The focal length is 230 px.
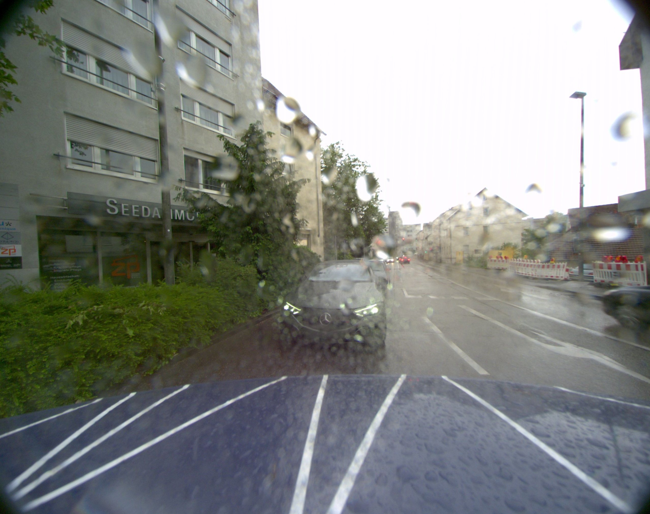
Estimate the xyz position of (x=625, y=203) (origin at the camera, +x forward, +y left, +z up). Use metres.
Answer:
(9.14, -11.97, 2.12)

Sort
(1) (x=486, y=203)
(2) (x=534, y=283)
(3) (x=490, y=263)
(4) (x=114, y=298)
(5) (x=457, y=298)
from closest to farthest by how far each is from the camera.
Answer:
(4) (x=114, y=298) → (5) (x=457, y=298) → (2) (x=534, y=283) → (3) (x=490, y=263) → (1) (x=486, y=203)

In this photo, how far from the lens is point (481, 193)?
117ft

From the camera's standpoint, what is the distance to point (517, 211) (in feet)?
113

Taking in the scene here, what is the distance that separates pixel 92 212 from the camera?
6851 mm

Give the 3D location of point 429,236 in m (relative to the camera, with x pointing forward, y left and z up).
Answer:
(63.03, -28.71, 5.59)

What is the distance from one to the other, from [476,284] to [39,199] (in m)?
43.9

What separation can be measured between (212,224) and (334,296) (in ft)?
16.2

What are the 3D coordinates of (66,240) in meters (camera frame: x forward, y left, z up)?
(12.36, 13.73, 0.87)

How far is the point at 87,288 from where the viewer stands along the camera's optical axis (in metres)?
8.70

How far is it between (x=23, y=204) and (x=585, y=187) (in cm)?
2259

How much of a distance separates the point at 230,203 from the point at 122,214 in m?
3.17

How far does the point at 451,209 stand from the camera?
149 feet

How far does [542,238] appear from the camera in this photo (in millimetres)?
63674

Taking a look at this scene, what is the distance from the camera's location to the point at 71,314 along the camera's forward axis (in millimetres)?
3009

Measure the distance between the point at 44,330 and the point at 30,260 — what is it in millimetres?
5548

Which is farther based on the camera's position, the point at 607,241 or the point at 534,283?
the point at 607,241

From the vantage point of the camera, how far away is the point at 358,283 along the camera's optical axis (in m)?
5.38

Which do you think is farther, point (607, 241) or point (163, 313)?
point (607, 241)

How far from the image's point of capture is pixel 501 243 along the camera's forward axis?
35173 mm

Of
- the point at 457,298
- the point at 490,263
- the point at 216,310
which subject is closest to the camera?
the point at 216,310

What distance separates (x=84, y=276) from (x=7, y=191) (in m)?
3.94
